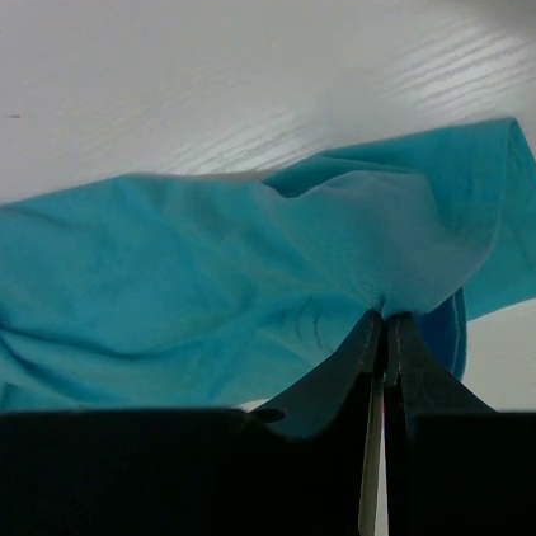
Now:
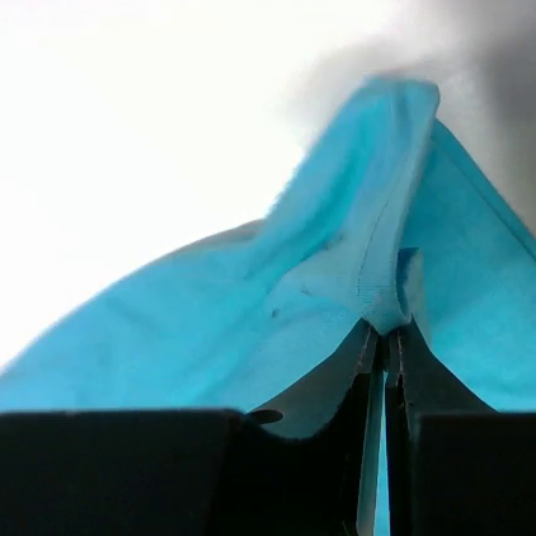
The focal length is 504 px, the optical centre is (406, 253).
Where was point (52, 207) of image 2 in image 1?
out of view
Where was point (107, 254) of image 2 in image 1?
out of view
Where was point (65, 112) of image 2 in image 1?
out of view
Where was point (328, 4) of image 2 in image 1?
out of view
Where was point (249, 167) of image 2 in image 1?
out of view
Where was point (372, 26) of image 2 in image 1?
out of view
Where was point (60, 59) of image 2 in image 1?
out of view
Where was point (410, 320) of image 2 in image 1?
on the gripper
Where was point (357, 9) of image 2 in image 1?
out of view
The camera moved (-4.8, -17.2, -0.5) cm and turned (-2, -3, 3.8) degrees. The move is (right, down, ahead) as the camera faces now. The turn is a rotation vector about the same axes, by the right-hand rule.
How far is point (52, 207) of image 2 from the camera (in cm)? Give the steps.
Match in image 1: out of view, so can't triangulate
Depth ≈ 23.1 cm
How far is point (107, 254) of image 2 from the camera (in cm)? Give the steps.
Match in image 1: out of view, so can't triangulate
Depth ≈ 23.8 cm
